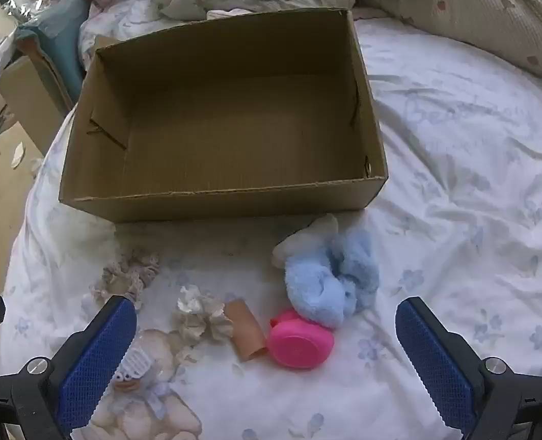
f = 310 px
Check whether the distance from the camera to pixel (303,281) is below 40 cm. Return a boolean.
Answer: True
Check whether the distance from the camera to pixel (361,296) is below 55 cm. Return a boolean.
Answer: True
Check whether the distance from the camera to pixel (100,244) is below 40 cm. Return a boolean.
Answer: True
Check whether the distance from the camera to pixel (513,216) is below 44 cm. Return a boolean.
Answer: True
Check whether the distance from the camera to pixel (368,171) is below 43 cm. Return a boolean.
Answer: True
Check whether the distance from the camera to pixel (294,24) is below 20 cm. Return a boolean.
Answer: False
